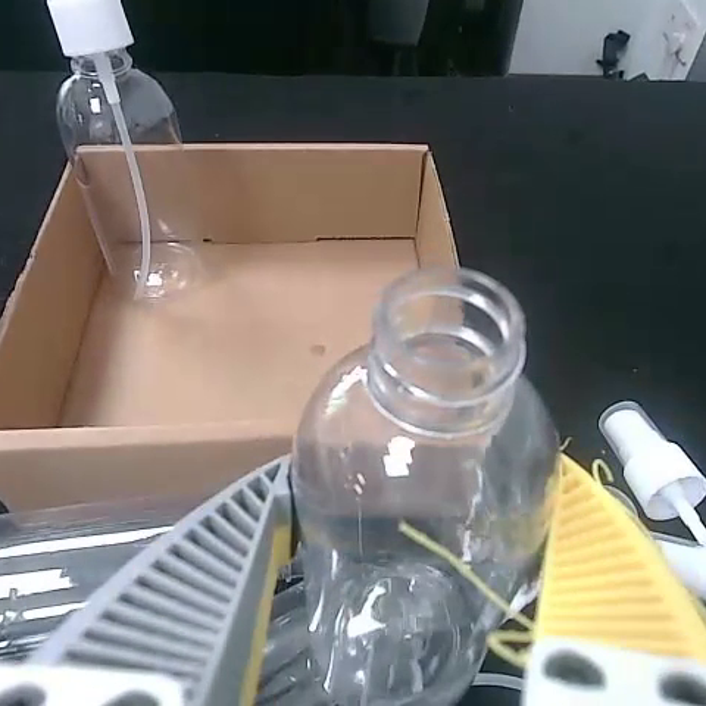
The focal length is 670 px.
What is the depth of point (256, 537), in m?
0.10
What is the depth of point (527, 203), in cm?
36.6
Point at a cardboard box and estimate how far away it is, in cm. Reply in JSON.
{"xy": [108, 396], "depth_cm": 27.3}
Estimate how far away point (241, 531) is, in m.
0.10
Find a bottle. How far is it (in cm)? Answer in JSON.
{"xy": [137, 197], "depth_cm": 26.3}
